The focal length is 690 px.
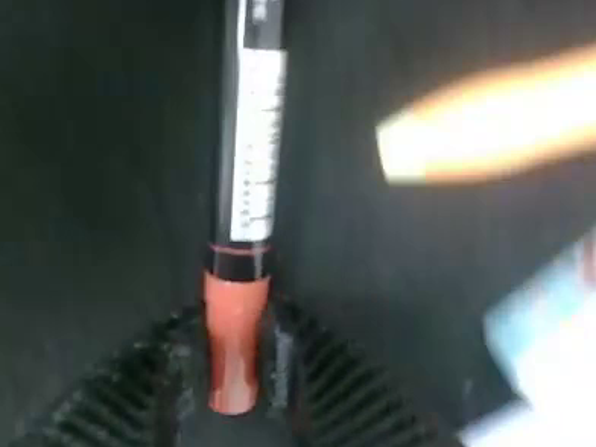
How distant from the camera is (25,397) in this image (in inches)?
4.99

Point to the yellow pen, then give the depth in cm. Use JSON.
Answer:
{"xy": [564, 99], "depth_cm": 10.8}

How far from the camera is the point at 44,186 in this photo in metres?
0.112

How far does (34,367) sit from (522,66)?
9.8cm

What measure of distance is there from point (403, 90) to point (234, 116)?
2.8 cm

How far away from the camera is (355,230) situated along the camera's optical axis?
0.117 meters

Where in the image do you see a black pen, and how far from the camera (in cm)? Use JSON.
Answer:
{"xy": [254, 73], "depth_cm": 9.8}

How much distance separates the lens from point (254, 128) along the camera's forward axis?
102 millimetres

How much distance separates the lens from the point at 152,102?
0.108 meters

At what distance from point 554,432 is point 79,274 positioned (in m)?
0.091

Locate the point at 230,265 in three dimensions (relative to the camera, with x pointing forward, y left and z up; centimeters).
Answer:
(11.1, 1.1, -0.7)

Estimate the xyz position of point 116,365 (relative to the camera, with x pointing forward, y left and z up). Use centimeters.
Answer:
(10.6, 2.8, -2.2)

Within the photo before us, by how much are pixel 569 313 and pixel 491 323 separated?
14 millimetres

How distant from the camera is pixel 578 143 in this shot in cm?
11.2

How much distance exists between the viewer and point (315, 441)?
0.096 meters

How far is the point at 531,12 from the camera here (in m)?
0.106
